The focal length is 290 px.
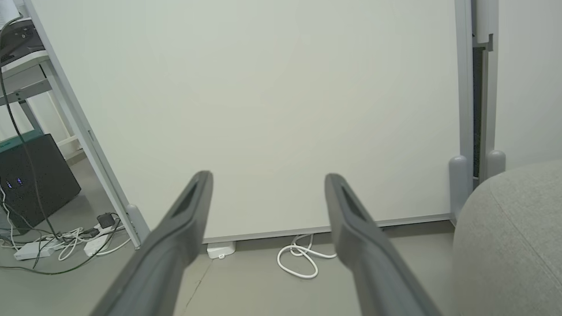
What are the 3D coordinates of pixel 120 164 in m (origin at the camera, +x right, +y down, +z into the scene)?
(-0.495, 0.021, 0.848)

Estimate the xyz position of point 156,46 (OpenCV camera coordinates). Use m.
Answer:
(-0.306, -0.271, 0.682)

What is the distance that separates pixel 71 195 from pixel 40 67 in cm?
138.5

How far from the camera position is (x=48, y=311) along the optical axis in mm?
881

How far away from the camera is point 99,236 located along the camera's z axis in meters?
1.231

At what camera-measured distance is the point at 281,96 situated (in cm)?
68.6

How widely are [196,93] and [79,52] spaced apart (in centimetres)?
33.4

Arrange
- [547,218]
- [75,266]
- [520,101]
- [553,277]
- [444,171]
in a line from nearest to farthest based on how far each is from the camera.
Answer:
[553,277] < [547,218] < [520,101] < [444,171] < [75,266]

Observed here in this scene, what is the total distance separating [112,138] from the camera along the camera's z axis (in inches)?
31.98

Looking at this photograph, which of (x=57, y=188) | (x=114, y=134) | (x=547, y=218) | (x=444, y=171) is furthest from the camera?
(x=57, y=188)

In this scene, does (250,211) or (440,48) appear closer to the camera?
(440,48)

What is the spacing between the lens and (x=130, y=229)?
108.7cm

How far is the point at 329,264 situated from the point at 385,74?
0.519 metres

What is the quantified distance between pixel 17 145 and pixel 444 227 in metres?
2.195

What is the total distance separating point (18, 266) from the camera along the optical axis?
3.931 feet

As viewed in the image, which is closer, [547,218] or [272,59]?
[547,218]

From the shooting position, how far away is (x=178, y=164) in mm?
814

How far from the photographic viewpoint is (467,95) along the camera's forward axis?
0.623m

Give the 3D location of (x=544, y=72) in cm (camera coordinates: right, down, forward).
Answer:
(54.1, -17.5, 57.8)

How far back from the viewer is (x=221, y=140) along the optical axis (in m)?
0.760

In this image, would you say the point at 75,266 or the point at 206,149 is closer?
the point at 206,149

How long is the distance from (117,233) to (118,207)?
28.4 cm

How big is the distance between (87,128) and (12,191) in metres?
1.210
